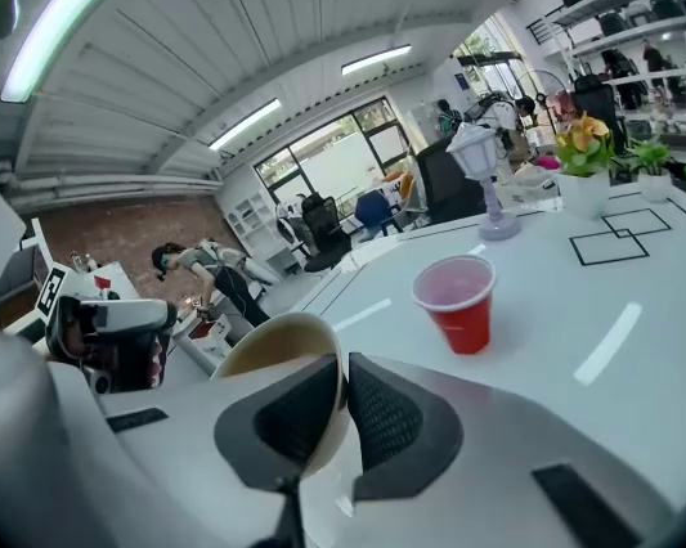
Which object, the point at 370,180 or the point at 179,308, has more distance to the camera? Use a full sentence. For the point at 370,180 versus the point at 179,308, the deeper object is the point at 370,180.
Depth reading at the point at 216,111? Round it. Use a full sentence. The z-distance from the camera to the point at 216,111 is 1.7 m.
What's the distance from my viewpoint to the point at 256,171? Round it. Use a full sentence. The point at 256,171 lies at roughly 3.8 m from the camera.
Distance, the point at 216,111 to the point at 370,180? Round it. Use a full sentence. Between the point at 216,111 and the point at 370,180, the distance is 3.3 m.
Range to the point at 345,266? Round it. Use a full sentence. The estimated depth of the point at 345,266 from the camera is 0.5 m.
